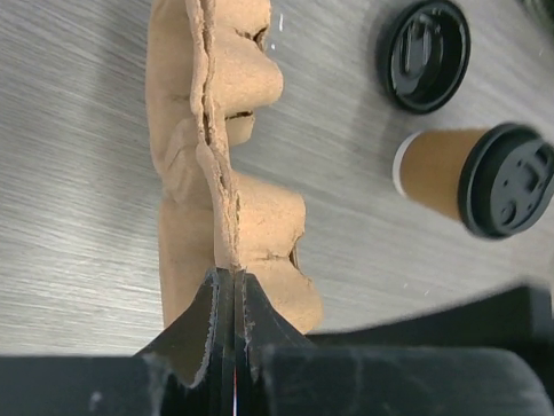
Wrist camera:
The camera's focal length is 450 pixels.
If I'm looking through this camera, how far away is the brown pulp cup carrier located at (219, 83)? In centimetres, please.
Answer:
18.8cm
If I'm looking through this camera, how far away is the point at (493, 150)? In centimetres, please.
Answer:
32.4cm
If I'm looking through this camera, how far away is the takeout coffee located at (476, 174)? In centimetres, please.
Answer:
32.5cm
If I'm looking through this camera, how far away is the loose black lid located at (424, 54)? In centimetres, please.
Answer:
38.5cm
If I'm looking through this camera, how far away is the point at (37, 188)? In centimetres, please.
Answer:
27.1cm
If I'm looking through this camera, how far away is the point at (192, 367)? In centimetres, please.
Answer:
6.9cm
